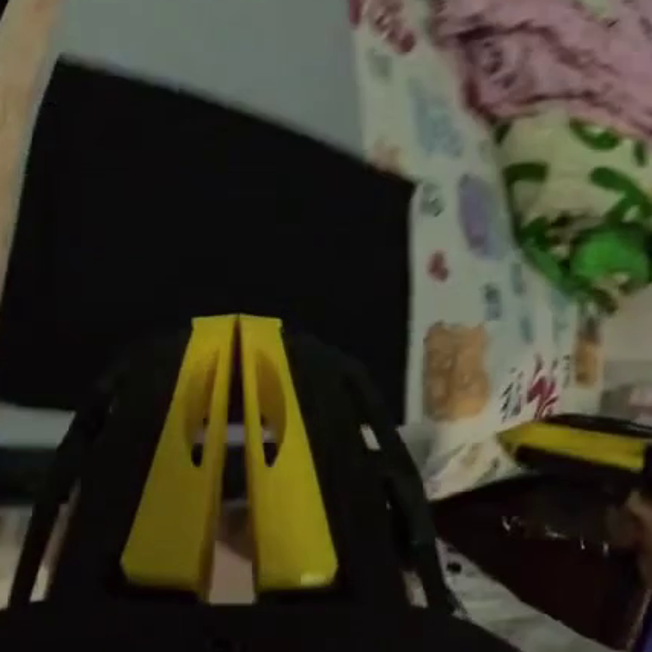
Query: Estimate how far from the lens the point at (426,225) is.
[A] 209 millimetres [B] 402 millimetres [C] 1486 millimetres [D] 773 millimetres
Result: D
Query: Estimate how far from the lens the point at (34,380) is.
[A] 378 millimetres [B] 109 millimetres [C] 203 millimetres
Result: A
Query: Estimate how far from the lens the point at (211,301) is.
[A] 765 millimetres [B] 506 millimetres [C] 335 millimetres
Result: B
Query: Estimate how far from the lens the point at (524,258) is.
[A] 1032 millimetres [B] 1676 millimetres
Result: A
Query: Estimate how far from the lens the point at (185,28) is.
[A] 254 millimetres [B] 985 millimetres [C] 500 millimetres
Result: C
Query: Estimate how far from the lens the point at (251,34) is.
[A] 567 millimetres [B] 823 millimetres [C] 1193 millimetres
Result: A
